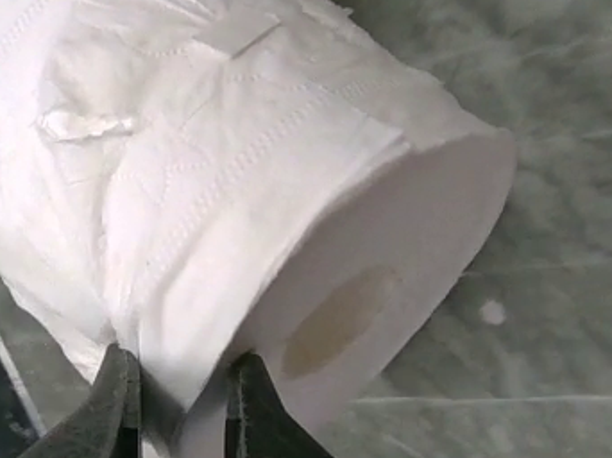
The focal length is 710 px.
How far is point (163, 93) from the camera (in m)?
0.135
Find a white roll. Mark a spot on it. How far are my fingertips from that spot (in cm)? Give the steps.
Where the fingertips would meet: pixel (215, 359), depth ≈ 14.9 cm
White roll: pixel (199, 176), depth ≈ 12.7 cm
Forward = object depth - fingertip depth = 12.7 - 14.9 = -2.2 cm
Right of the fingertips ≈ -0.2 cm
Down from the fingertips ≈ -3.5 cm
Straight-line distance = √(forward² + right² + down²) = √((-2.2)² + (-0.2)² + (-3.5)²) = 4.1 cm
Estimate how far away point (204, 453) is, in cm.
9.7
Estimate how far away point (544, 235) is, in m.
0.196
